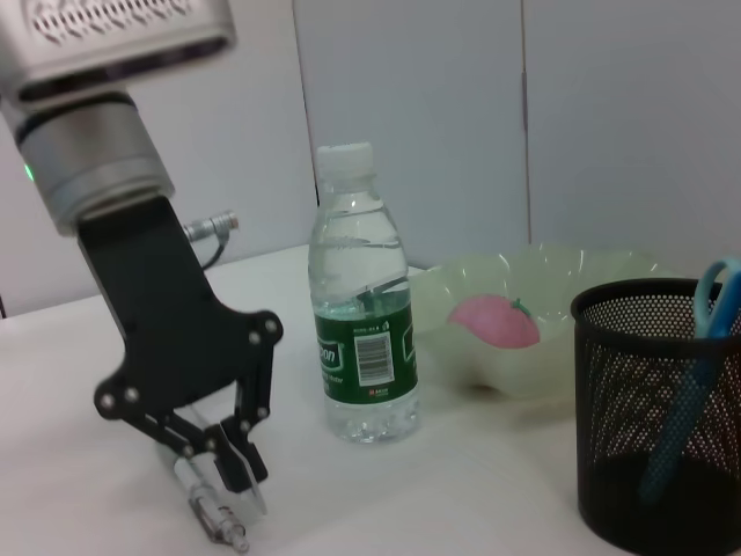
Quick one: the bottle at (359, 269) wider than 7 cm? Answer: no
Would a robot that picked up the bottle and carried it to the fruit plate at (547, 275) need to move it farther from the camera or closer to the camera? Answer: farther
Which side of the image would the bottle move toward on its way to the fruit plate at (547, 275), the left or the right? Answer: right
